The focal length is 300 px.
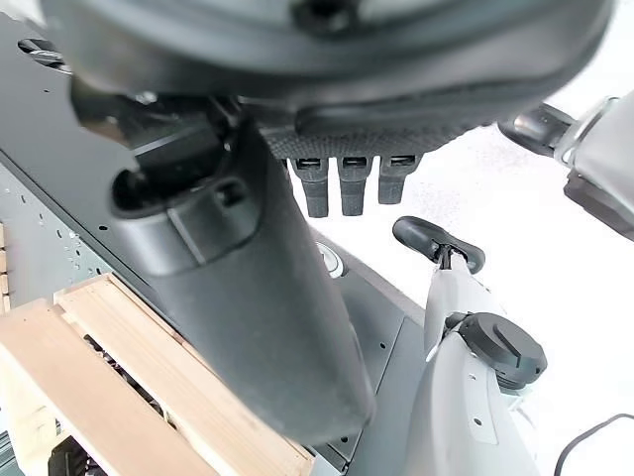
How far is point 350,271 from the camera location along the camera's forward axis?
69.2 cm

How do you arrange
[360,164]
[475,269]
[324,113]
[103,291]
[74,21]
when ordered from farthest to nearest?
[475,269] → [103,291] → [360,164] → [324,113] → [74,21]

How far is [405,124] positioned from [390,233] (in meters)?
0.62

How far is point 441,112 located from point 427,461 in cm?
22.9

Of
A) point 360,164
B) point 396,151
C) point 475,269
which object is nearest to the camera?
point 396,151

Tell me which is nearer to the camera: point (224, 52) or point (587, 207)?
point (224, 52)

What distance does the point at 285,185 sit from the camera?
0.237 ft

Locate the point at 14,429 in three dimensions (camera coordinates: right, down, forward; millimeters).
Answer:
(-423, 259, 411)

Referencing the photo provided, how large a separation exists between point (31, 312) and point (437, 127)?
1.637 ft

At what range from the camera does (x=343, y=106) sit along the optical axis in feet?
0.20

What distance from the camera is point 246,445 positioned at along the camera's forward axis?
1.142 feet

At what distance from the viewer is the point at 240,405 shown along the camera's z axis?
37.8 centimetres

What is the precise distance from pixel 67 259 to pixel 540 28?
0.64m

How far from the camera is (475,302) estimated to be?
0.40 metres

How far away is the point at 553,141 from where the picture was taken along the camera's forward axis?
0.47 metres

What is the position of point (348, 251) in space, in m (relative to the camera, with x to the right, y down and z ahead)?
(0.081, 0.012, 0.725)

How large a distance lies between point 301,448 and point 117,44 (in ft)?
1.39

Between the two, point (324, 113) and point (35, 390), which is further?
point (35, 390)

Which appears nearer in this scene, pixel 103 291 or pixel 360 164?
pixel 360 164

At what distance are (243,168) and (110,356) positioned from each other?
418 millimetres

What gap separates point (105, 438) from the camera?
12.07 inches

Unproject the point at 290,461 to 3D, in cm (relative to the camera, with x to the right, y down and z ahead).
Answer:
(-2.8, 25.3, 35.2)

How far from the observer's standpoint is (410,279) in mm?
682
